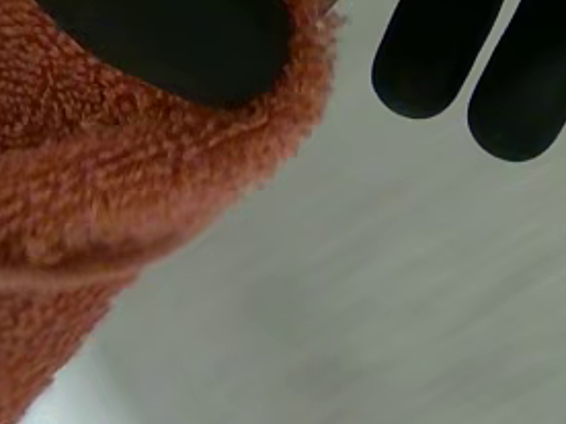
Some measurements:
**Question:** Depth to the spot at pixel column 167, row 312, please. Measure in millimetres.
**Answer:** Depth: 575mm.

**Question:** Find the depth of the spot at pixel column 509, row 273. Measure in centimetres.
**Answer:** I'd say 51.6cm.

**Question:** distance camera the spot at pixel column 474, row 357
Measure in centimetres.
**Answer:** Approximately 52.8cm.

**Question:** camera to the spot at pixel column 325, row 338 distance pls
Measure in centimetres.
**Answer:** 55.0cm or so.

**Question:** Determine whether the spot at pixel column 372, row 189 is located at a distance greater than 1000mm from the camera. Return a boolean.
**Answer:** False

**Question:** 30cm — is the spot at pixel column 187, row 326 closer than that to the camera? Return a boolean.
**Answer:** False

